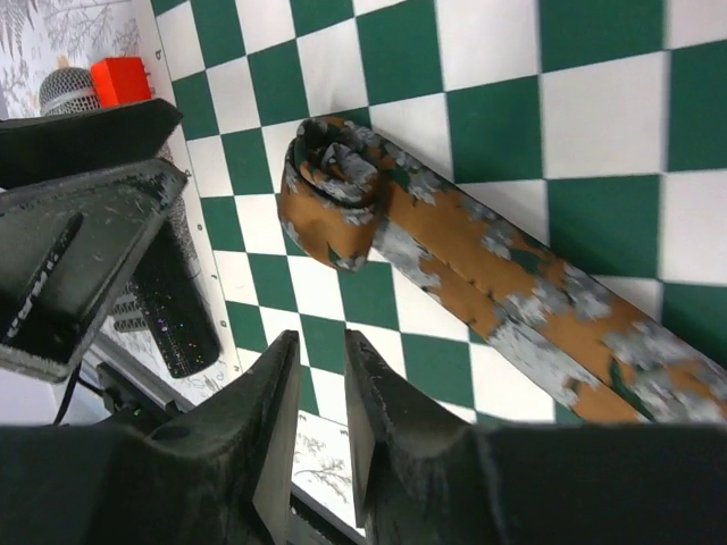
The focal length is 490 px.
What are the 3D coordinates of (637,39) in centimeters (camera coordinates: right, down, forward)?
(8.4, -7.2, 15.9)

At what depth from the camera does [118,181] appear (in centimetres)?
15.3

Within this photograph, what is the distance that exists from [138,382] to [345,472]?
0.924ft

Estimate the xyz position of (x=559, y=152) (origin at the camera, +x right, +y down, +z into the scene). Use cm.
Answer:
(7.0, -4.3, 18.3)

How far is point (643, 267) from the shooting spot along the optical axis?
0.179 meters

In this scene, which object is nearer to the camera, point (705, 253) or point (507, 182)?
point (705, 253)

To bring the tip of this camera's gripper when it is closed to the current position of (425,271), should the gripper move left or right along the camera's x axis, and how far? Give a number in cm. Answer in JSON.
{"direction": "right", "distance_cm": 4.1}

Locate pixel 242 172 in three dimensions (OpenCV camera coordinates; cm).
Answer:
(-7.2, -6.0, 28.8)

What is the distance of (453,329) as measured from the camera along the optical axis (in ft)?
0.772

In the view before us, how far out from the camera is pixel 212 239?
32.9cm

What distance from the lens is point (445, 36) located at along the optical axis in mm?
192

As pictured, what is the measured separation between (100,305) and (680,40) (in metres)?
0.203

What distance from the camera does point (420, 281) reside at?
0.229 m

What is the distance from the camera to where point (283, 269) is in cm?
29.5

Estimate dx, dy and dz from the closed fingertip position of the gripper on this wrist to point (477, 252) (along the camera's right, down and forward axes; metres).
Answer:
(0.058, -0.028, 0.052)

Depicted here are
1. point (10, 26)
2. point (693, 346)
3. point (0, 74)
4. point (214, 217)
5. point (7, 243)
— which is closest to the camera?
point (7, 243)

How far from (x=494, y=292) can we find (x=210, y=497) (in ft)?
0.552

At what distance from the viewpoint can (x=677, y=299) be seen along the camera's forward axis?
6.95 inches

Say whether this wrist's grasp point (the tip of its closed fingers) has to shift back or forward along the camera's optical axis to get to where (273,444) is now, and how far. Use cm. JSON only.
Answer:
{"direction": "back", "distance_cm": 6.7}

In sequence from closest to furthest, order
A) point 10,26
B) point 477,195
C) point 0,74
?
point 477,195 → point 10,26 → point 0,74

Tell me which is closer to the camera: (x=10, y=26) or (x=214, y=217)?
(x=214, y=217)

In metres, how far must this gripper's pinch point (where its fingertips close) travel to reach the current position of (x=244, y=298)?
0.193

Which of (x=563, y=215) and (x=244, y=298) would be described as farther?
(x=244, y=298)

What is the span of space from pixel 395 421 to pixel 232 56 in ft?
0.800

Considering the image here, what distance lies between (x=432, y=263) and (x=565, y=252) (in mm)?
55

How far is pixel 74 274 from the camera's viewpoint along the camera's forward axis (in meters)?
0.162

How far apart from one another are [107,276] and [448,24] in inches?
6.20
